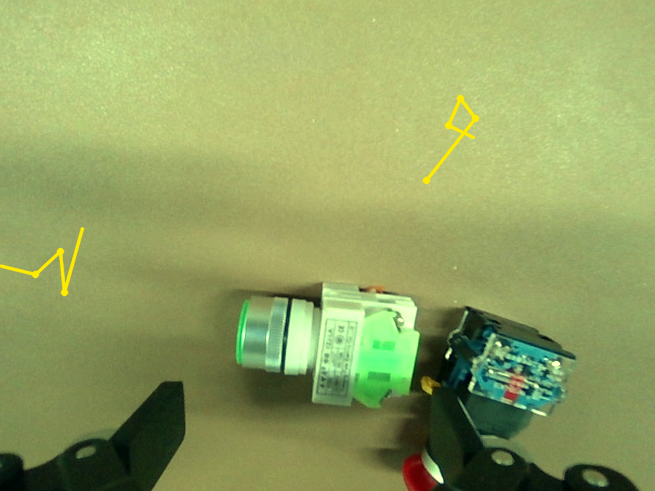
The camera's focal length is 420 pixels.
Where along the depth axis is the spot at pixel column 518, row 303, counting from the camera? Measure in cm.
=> 16.6
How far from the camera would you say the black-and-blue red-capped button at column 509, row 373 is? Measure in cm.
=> 14.2
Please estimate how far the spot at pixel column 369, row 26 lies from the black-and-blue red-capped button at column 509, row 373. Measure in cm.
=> 12.8
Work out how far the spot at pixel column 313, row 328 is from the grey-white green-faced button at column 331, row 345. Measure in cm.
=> 0.8
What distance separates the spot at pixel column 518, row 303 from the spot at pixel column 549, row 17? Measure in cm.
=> 10.5
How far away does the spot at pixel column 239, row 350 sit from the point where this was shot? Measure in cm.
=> 13.9
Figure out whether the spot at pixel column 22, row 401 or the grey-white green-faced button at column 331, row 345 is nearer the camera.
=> grey-white green-faced button at column 331, row 345
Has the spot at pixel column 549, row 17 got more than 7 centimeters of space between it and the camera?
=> yes
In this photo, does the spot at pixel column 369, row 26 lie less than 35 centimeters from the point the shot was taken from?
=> yes
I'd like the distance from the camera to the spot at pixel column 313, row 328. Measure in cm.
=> 13.8
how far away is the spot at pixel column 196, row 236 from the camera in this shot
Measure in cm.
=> 15.8
